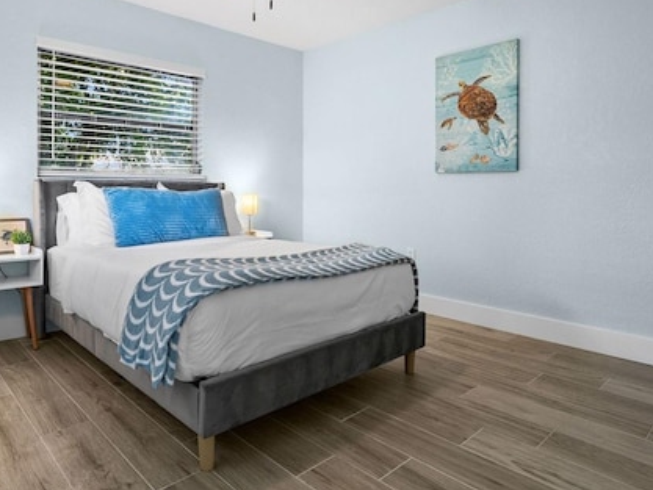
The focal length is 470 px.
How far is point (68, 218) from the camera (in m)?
3.350
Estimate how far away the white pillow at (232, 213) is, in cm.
395.2
